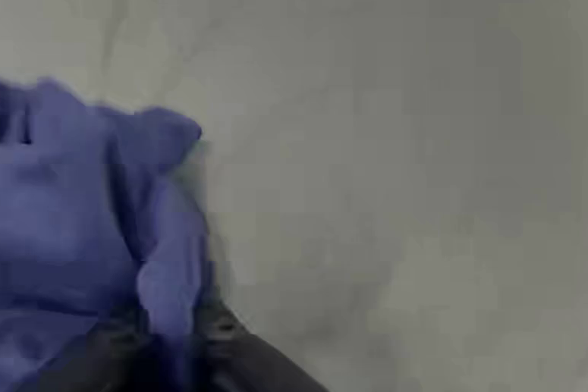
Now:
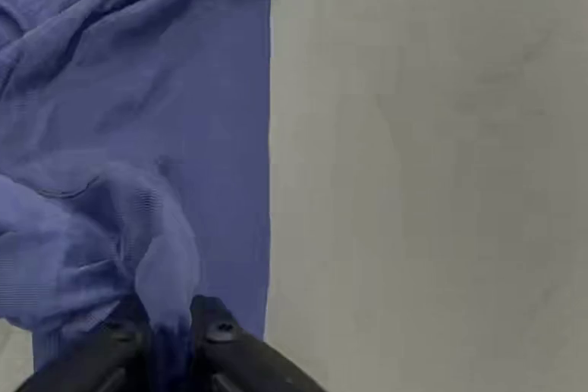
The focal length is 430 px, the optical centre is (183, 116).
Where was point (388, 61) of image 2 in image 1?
out of view
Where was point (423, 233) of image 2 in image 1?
[554, 153]
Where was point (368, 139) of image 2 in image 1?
[448, 49]
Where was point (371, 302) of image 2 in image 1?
[518, 270]
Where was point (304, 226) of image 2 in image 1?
[406, 196]
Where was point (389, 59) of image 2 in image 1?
out of view
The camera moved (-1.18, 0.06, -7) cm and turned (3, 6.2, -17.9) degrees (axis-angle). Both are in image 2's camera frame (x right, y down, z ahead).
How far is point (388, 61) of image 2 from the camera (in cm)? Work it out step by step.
In image 1: out of view, so can't triangulate
Depth ≈ 28.9 cm
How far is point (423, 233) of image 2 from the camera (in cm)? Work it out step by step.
In image 1: (554, 153)
Lens distortion: too large to triangulate
Depth ≈ 22.3 cm
